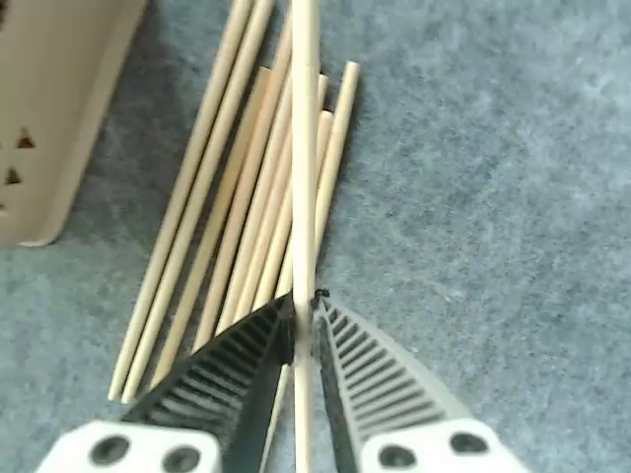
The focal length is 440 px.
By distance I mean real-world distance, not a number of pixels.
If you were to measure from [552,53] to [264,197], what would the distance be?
11.7 centimetres

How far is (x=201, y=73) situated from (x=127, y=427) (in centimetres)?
14.2

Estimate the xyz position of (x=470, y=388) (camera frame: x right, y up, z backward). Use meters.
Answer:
(0.064, -0.064, -0.186)

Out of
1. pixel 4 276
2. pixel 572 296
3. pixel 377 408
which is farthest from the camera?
pixel 4 276

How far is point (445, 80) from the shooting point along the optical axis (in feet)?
0.54

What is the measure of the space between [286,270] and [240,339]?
79mm

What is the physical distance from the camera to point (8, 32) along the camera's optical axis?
0.13 meters

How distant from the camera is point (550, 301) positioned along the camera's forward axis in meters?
0.17

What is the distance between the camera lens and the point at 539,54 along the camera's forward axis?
6.13 inches

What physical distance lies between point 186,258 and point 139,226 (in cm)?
2.6

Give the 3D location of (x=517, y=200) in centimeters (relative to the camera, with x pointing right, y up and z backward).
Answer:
(7.5, 1.3, -16.8)

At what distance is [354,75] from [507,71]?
0.05 metres

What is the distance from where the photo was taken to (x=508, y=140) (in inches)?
6.45

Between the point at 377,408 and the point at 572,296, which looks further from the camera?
the point at 572,296

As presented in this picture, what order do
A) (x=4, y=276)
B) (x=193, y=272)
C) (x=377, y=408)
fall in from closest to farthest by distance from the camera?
(x=377, y=408) → (x=193, y=272) → (x=4, y=276)

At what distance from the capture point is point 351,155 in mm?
175

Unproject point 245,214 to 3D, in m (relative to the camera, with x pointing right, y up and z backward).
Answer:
(-0.030, 0.009, -0.187)

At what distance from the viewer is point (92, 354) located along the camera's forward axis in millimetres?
218

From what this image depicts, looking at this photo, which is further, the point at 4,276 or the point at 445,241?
the point at 4,276

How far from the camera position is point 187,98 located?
0.598 ft

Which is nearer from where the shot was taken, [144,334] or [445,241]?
[445,241]

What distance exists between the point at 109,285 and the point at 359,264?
0.12m

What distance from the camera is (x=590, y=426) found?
0.590 ft
